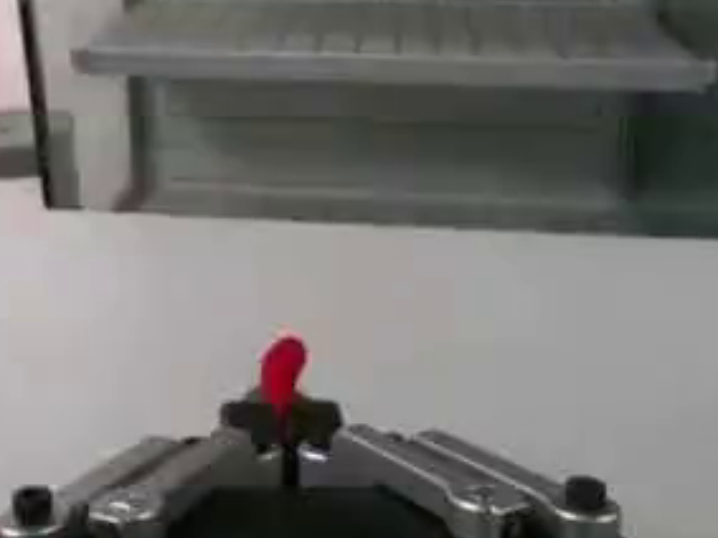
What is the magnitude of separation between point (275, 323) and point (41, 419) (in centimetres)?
12.7

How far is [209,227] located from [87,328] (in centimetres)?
13.2

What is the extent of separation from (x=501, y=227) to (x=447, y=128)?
0.708 feet

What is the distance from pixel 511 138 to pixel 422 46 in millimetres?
381

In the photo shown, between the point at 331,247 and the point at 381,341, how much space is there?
0.11 m

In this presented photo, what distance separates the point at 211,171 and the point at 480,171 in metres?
0.51

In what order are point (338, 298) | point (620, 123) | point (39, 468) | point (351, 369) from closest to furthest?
point (39, 468) < point (351, 369) < point (338, 298) < point (620, 123)

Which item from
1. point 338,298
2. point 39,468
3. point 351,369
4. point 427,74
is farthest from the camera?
point 427,74

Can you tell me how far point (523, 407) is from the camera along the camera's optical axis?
15.00 inches

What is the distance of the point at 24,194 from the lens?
5.702ft

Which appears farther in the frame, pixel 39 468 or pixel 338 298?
pixel 338 298

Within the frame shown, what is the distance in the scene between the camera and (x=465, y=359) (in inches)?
16.18

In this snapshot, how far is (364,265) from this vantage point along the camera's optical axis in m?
0.49

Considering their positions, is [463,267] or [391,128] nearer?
[463,267]

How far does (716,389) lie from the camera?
0.40m

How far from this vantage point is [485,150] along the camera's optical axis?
5.113 feet

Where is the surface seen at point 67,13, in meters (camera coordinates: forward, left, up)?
(1.175, 0.427, 0.372)

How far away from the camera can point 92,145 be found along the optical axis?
1.35 metres

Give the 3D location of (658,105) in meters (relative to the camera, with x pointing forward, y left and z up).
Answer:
(1.447, -0.491, 0.272)

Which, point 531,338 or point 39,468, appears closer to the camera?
point 39,468

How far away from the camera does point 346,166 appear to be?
62.63 inches

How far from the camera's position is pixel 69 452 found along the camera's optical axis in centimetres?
33.8

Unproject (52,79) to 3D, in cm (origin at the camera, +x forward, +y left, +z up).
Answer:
(114.4, 43.7, 26.8)
